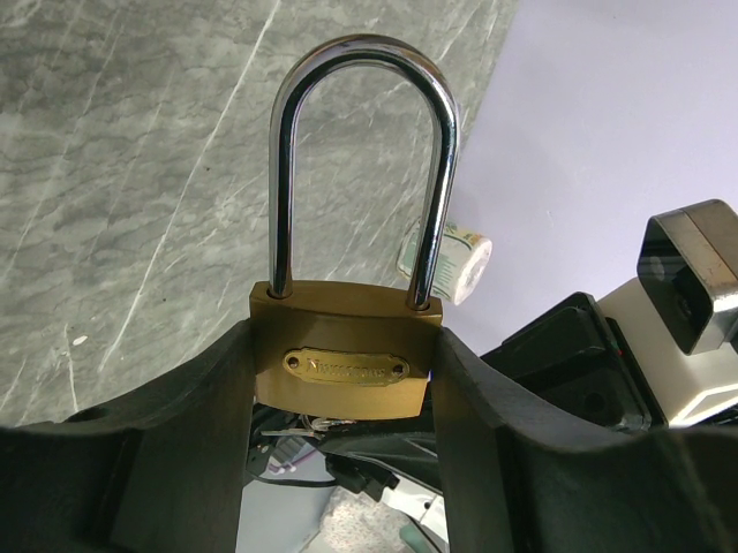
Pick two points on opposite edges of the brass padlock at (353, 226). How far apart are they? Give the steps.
True span ~ 4.6 cm
Edge pixels: (270, 217), (440, 236)
Span in the image = sqrt((440 - 270)**2 + (236 - 217)**2) = 171 px
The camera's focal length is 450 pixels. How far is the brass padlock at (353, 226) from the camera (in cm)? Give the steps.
Depth = focal length * true span / span in the image = 450 * 4.6 / 171 = 12.1 cm
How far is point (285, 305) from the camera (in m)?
0.129
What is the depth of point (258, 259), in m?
0.374
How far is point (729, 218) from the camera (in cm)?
14.9
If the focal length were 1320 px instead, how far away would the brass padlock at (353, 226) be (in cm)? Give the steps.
Depth = focal length * true span / span in the image = 1320 * 4.6 / 171 = 35.5 cm
